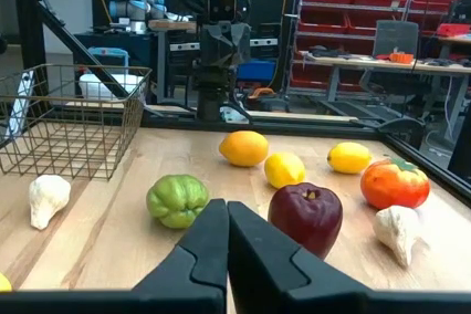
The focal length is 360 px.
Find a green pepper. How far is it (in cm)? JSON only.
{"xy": [178, 196], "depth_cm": 38.7}
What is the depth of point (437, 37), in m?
3.512
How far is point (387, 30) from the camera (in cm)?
335.7
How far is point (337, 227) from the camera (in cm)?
33.3
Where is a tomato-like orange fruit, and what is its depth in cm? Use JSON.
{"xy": [395, 182], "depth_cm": 45.1}
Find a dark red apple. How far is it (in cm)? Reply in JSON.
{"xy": [306, 206], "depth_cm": 33.1}
